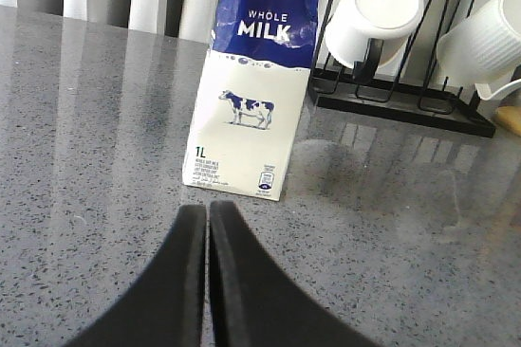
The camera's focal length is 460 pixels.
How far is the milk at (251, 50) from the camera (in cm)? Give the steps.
True span ≈ 6.8 cm
Edge pixels: (211, 42), (311, 63)
Span in pixels = √((311 - 211)² + (63 - 42)²) = 102 px
Depth = focal length × true span / span in pixels = 460 × 6.8 / 102 = 30.7 cm
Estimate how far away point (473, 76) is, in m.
0.556
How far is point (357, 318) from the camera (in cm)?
26.4
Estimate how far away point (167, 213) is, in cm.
31.8
